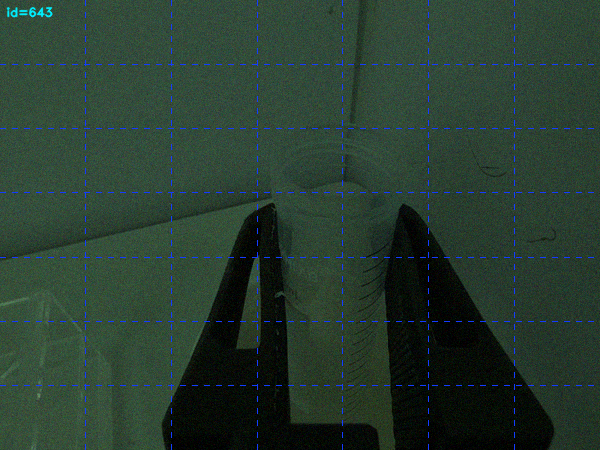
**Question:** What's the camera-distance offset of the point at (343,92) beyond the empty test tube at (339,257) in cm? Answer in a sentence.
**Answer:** The additional distance from the camera to the point at (343,92), beyond the empty test tube at (339,257), is 18.8 centimeters.

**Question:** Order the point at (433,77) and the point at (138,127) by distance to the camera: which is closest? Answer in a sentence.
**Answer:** Of the point at (138,127) and the point at (433,77), the one nearer the lens is the point at (433,77).

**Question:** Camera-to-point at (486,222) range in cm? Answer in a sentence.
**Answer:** From where the picture was taken, the point at (486,222) is about 20.1 centimeters away.

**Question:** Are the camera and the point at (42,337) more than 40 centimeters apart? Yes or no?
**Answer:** No.

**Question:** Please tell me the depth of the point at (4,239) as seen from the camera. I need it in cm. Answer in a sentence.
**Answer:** The point at (4,239) is at a depth of 28.9 centimeters.

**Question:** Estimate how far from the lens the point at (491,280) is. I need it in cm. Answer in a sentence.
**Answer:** Seen from the camera, the point at (491,280) lies at a depth of 20.8 centimeters.

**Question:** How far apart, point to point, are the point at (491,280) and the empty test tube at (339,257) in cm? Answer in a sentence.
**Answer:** A string stretched from the point at (491,280) to the empty test tube at (339,257) would measure 12.9 centimeters.

